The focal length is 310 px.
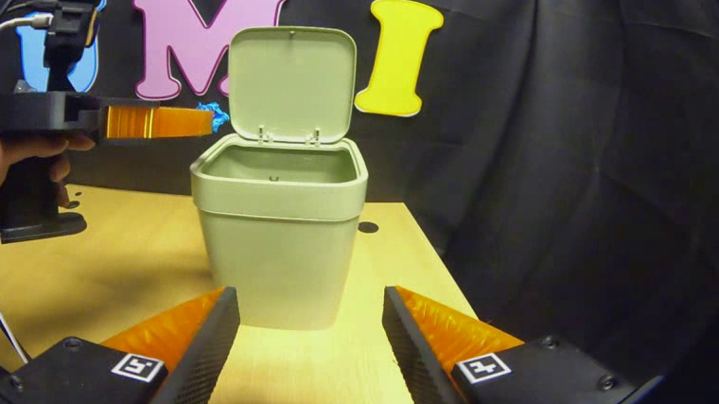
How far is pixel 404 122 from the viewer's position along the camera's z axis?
68.5 cm

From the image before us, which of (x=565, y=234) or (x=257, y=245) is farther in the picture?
(x=565, y=234)

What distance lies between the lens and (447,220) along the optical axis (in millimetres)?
904

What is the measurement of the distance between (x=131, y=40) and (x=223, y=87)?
26.6 centimetres

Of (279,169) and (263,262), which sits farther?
(279,169)

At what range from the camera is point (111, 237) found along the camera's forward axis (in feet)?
1.738

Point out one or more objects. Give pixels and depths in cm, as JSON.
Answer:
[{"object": "green garbage bin", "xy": [281, 231], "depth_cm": 32.5}, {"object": "wooden desktop", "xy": [122, 270], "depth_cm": 45.5}]

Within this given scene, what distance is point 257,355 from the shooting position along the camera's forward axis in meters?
0.372

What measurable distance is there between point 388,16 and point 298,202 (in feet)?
1.593

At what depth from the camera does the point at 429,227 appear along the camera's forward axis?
918 mm

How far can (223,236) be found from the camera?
32.4 cm

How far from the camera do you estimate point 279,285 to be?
0.373 m

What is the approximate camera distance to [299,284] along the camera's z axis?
1.225ft

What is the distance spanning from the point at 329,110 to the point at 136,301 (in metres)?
0.507

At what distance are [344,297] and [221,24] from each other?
650 millimetres

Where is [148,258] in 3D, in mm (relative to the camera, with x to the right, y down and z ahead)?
(-428, 151, 506)

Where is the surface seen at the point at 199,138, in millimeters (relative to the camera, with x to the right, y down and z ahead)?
(-384, -167, 639)
